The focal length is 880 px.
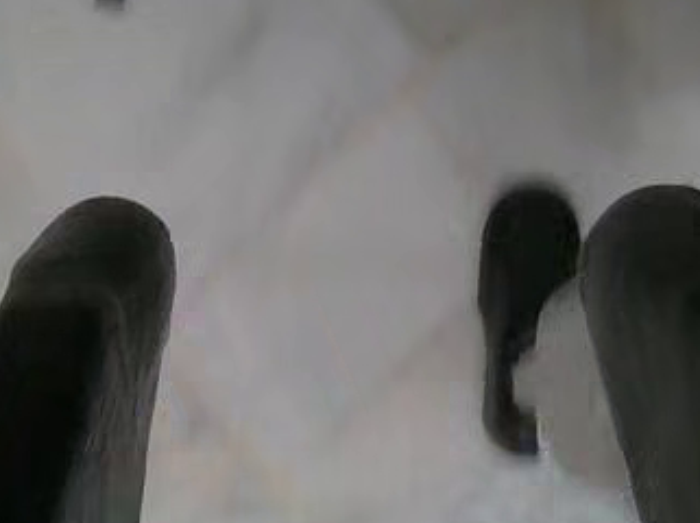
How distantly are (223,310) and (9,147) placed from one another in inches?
7.88

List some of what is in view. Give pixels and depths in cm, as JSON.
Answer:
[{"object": "marble floor", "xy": [310, 232], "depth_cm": 62.9}]

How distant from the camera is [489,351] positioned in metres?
0.62

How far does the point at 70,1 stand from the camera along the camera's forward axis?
2.036 feet

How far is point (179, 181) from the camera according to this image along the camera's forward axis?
63.0 cm

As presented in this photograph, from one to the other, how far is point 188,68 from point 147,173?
0.08 meters

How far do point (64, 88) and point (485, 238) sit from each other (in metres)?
0.32

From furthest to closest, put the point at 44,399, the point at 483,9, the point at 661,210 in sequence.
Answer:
the point at 483,9 → the point at 661,210 → the point at 44,399

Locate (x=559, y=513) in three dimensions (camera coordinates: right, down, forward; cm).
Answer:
(14.8, 17.8, 63.6)

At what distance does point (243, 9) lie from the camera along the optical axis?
61.6 centimetres

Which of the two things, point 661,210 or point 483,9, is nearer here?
point 661,210

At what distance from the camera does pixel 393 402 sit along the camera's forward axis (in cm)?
63.6

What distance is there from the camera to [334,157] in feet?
2.05

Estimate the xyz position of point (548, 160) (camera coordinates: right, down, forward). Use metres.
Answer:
(0.139, -0.071, 0.618)

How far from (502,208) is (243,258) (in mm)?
188

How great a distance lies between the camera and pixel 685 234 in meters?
0.09

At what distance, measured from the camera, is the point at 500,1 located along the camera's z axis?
0.61 m

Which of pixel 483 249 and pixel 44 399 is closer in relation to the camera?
pixel 44 399
